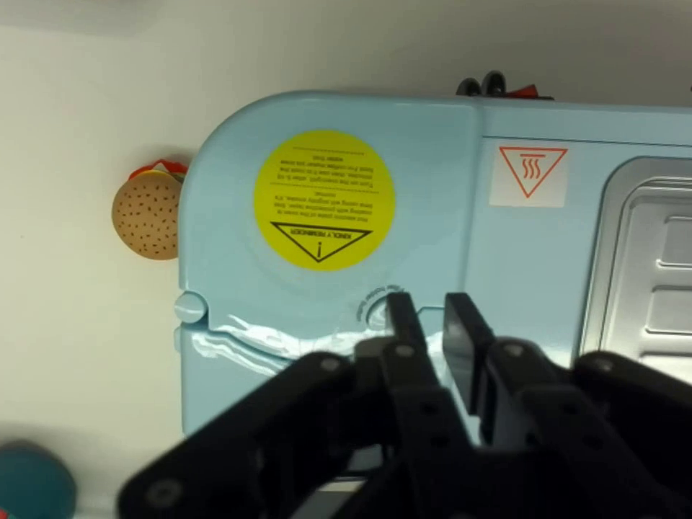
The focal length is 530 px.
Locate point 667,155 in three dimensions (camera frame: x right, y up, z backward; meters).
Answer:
(0.146, 0.047, -0.246)

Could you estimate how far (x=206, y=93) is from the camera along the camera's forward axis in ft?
1.39

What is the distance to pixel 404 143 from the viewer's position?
0.24 m

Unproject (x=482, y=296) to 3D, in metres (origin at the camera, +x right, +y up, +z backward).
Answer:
(0.066, -0.018, -0.259)

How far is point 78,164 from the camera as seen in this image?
0.44 metres

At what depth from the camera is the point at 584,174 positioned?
247 millimetres

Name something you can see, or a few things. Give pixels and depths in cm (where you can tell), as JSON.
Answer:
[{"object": "round button", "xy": [378, 314]}, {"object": "lid", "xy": [428, 187], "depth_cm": 24.1}]

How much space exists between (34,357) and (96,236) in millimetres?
137

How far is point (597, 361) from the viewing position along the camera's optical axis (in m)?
0.12

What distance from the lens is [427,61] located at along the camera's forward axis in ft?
1.38

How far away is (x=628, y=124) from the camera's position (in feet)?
0.79

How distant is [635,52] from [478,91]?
6.96 inches

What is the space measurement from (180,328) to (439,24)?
1.014 feet

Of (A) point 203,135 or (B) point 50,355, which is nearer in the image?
(A) point 203,135

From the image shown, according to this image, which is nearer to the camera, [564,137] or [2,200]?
[564,137]

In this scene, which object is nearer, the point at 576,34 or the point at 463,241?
the point at 463,241

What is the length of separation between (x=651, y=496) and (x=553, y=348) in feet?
0.67

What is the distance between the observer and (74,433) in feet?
1.65
